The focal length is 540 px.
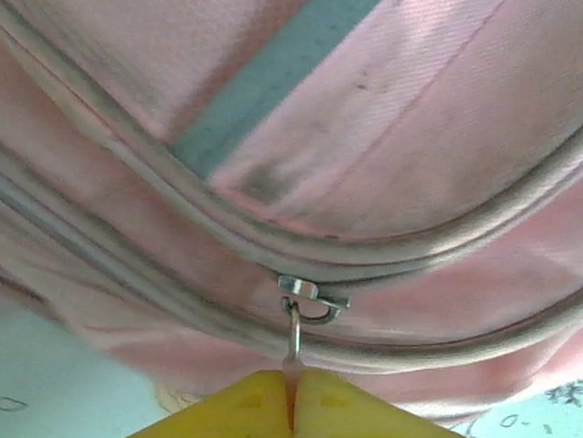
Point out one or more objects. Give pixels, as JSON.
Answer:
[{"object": "bag", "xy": [292, 51]}]

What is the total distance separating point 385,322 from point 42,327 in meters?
0.114

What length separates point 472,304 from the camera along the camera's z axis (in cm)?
12.7

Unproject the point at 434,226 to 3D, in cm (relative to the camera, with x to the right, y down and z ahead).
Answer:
(2.9, 0.2, 11.2)

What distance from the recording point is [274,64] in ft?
0.317

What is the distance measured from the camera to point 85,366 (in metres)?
0.172

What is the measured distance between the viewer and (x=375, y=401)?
3.17 inches

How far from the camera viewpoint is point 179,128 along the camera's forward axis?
0.324 ft

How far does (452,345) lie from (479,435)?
0.077 meters

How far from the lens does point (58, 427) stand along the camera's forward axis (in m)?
0.168

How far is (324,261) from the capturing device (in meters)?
0.106

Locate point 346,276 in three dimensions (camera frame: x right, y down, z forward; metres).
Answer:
(0.011, 0.012, 0.109)

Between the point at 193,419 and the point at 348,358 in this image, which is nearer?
the point at 193,419

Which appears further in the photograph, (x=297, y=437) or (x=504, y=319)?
(x=504, y=319)

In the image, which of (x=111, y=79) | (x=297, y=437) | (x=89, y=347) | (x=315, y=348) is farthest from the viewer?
(x=89, y=347)

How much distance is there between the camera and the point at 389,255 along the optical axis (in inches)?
4.23

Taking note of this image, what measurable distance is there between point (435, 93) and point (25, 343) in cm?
14.5
